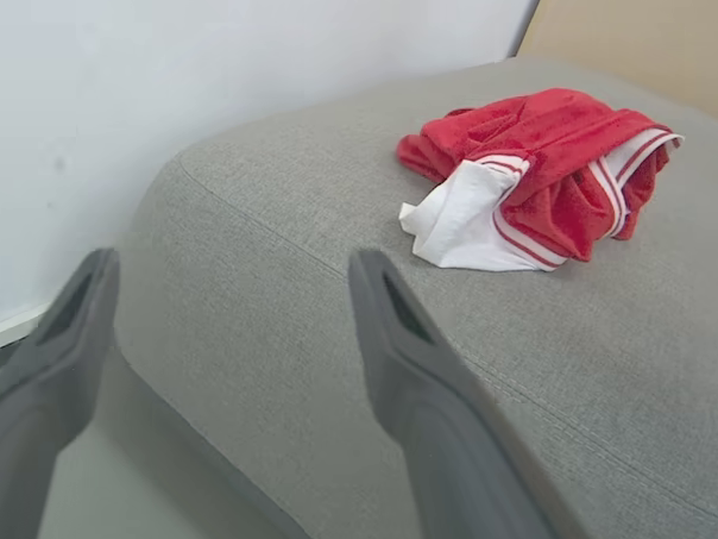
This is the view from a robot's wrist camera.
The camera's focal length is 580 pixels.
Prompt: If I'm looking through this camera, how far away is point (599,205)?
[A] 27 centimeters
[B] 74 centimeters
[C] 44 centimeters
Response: [C] 44 centimeters

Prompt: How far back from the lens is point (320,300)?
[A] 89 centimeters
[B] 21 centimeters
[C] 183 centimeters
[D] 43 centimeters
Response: [D] 43 centimeters

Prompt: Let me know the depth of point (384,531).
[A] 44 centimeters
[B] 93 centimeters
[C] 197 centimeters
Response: [A] 44 centimeters

